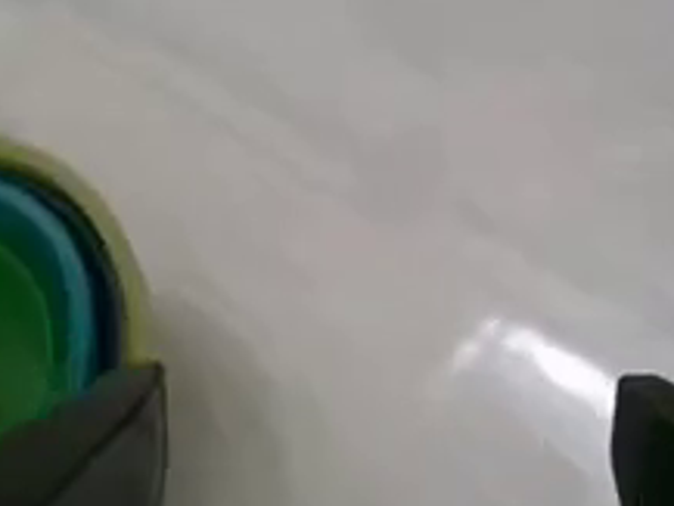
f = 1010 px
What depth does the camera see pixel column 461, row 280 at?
39.2cm.

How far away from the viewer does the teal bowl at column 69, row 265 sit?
31.8cm.

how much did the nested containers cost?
Can't tell from a photo.

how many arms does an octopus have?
An octopus has eight arms.

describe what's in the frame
Round nested containers in green, blue and yellowish tones sit at the left edge of a shiny pale surface, with dark gripper fingers at the lower corners.

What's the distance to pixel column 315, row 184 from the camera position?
42.5cm.

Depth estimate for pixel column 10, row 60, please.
49.1cm.

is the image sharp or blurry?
It's fairly blurry, with little fine detail.

